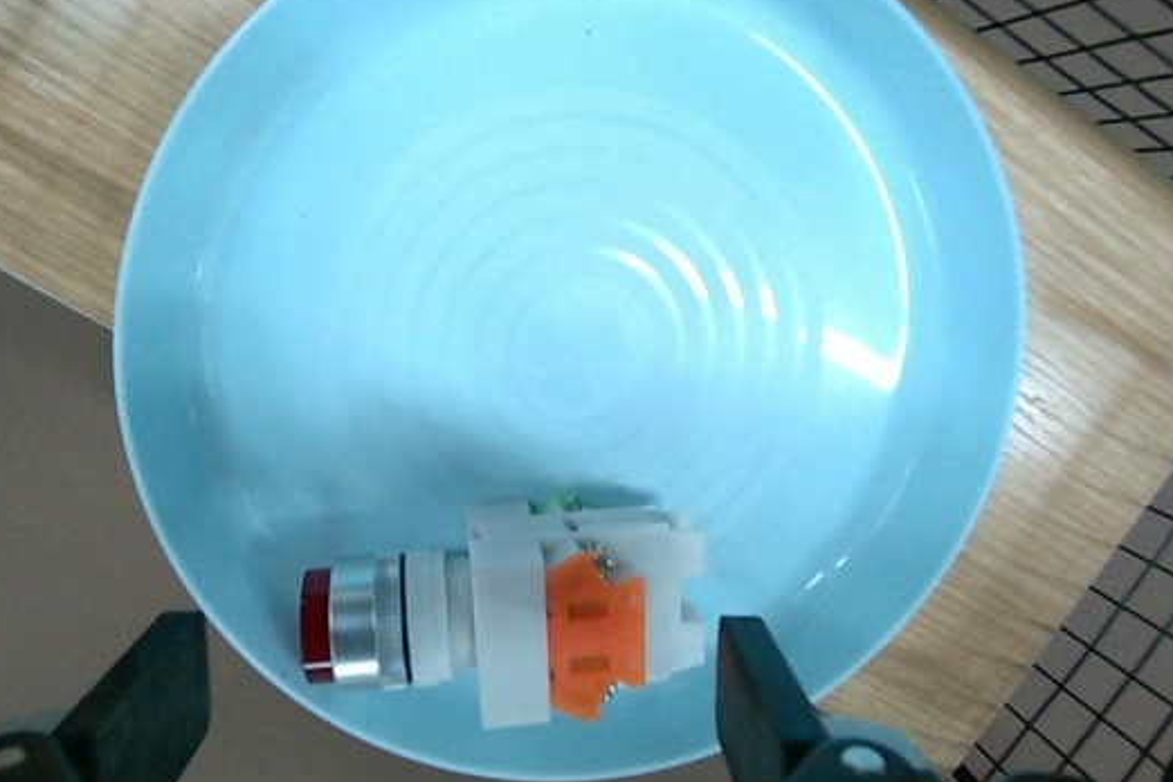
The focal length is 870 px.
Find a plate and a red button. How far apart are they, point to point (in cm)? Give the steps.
Plate: pixel (690, 192), depth ≈ 18.8 cm
Red button: pixel (511, 614), depth ≈ 16.9 cm
Gap across the image ≈ 9.3 cm
Depth gap = 18.8 - 16.9 = 1.9 cm
Straight-line distance = √(gap across the image² + depth gap²) = √(9.3² + 1.9²) = 9.5 cm
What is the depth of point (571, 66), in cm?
18.0
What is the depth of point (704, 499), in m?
0.200
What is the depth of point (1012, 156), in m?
0.197
